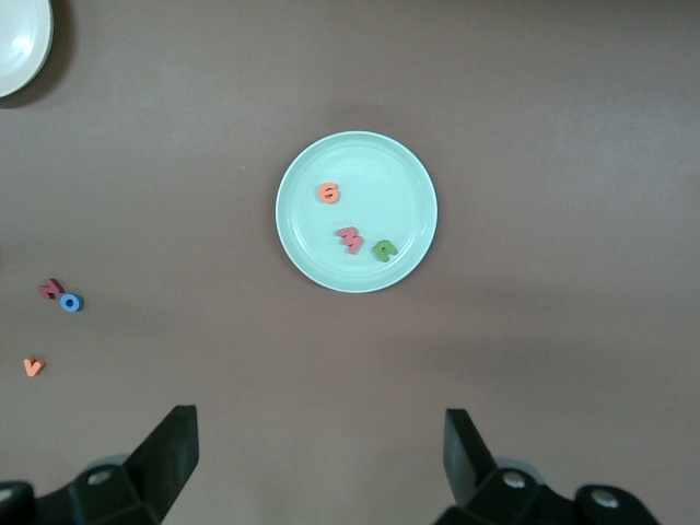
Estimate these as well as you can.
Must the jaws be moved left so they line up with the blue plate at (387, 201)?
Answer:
No
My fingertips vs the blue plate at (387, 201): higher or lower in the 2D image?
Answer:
The fingertips are lower in the 2D image.
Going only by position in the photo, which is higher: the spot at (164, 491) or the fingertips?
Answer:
In the photo, the fingertips appear higher than the spot at (164, 491).
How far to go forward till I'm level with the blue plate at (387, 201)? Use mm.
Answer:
I'd say 385 mm.
